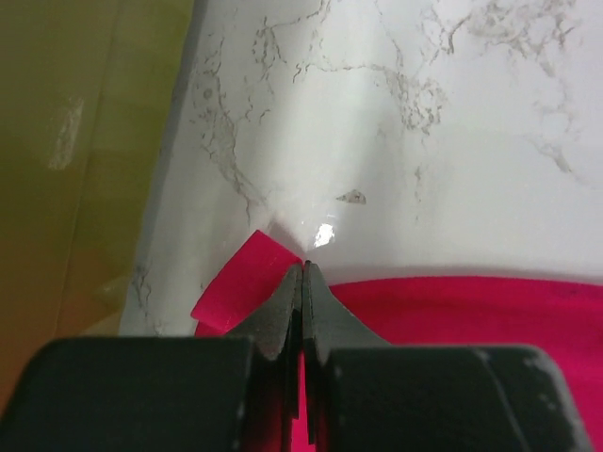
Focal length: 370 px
[request] Which one is more distant from the lens: the surface at column 41, row 411 or the surface at column 308, row 317?
[reply] The surface at column 308, row 317
[request] If I'm looking through this camera, how far away is the surface at column 545, row 264?
[reply] About 13.7 cm
[request] What's the distance from my viewpoint to the surface at column 173, row 343?
[reply] About 3.4 cm
[request] The surface at column 200, row 239 nearer to the lens than the surface at column 103, row 324? True or false?
[reply] False
[request] Give me the depth of the surface at column 161, row 79.
[reply] About 12.8 cm
[request] How far is the surface at column 308, row 317 away from the surface at column 41, row 411?
[reply] About 6.5 cm
